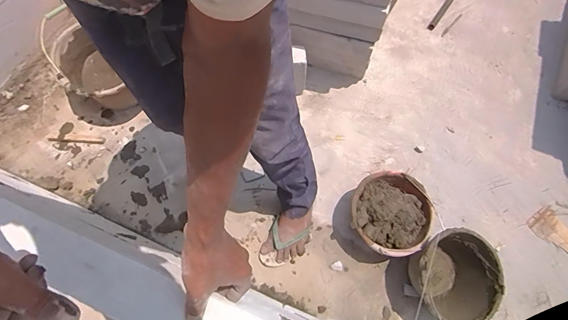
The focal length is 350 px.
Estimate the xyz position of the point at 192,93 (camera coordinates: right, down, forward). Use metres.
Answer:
(-0.085, -0.062, 0.331)

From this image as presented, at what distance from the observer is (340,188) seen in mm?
1166

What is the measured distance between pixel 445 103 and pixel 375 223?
22.51 inches

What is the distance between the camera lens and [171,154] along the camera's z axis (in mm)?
1218

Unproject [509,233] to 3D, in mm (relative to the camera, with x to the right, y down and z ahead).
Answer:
(732, 238, 1104)

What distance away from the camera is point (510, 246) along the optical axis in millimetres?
1093

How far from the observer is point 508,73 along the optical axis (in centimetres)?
126.4

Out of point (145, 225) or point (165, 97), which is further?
point (145, 225)

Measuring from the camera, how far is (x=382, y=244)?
1.003 metres

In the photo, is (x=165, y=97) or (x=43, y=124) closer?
(x=165, y=97)

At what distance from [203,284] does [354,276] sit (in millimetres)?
739

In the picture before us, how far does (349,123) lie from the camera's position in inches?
48.76

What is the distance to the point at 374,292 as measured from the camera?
107.1 centimetres

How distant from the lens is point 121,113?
130.5 centimetres

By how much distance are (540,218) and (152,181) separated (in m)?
1.272

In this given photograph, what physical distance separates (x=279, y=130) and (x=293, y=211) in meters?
0.415

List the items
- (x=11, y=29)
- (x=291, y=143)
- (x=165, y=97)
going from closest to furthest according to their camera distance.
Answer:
(x=165, y=97) < (x=291, y=143) < (x=11, y=29)

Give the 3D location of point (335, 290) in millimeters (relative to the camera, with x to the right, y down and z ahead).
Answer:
(155, 390, 1066)

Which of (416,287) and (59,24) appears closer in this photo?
(416,287)

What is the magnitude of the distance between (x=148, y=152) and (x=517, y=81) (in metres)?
1.363

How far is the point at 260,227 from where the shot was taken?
114.1 centimetres

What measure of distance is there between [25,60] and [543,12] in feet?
6.535

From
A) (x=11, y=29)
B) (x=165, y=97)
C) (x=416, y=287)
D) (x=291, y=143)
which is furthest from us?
(x=11, y=29)
